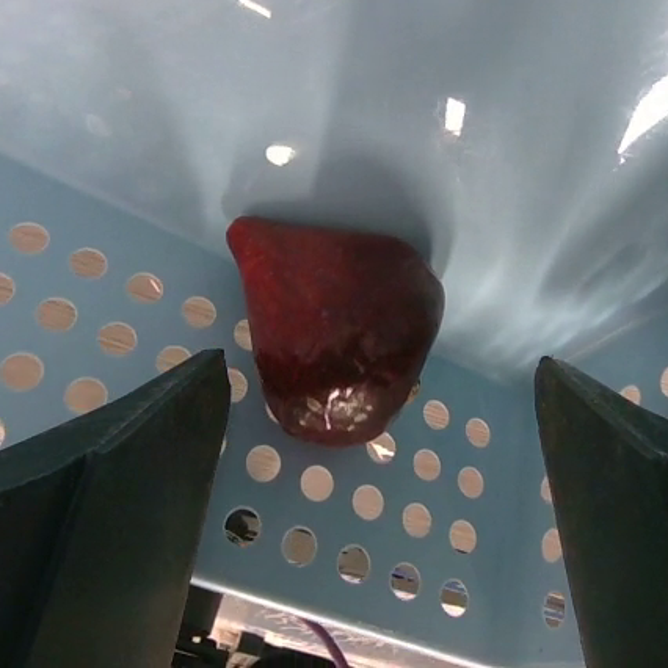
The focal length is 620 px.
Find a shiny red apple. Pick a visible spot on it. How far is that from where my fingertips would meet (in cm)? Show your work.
Where the fingertips would meet: pixel (380, 364), depth: about 14.9 cm
Shiny red apple: pixel (345, 306), depth: about 13.6 cm
Ahead = object depth - fingertip depth = 13.6 - 14.9 = -1.3 cm
Right of the fingertips: about -0.7 cm
Down from the fingertips: about -1.4 cm
Total distance = sqrt(ahead^2 + right^2 + down^2) = sqrt((-1.3)^2 + (-0.7)^2 + (-1.4)^2) = 2.0 cm
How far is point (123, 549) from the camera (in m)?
0.090
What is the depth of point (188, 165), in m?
0.150
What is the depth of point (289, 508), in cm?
15.0
